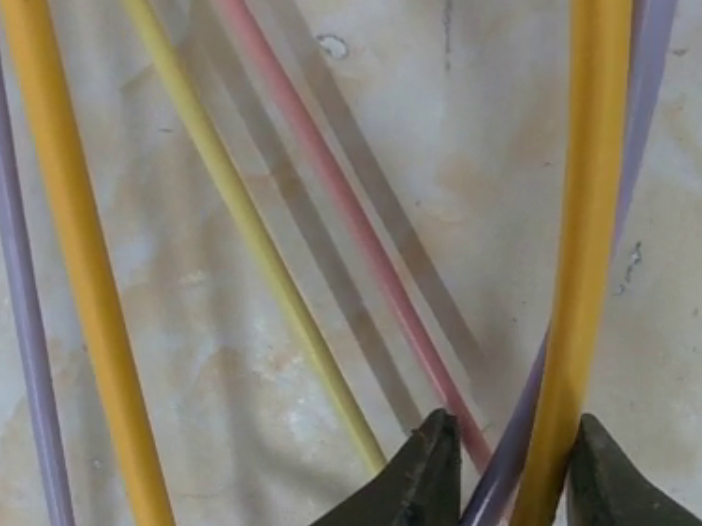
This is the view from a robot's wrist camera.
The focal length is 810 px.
please estimate depth for pixel <513, 264>
I need it in cm.
Answer:
around 15.4 cm
please estimate depth for pixel <427, 66>
I need it in cm.
Answer:
around 15.2 cm
please estimate depth for pixel <616, 135>
I need it in cm.
Answer:
around 11.3 cm
please estimate depth for pixel <100, 118>
I need it in cm.
Answer:
around 17.0 cm
please estimate depth for pixel <437, 446>
I need it in cm.
Answer:
around 12.3 cm
please estimate depth for pixel <234, 397>
I need it in cm.
Answer:
around 17.4 cm
From pixel <193, 81>, how far is pixel <100, 118>? I need it in cm.
Answer:
around 2.0 cm
Depth to pixel <193, 81>, please. I need it in cm.
Answer:
around 16.4 cm
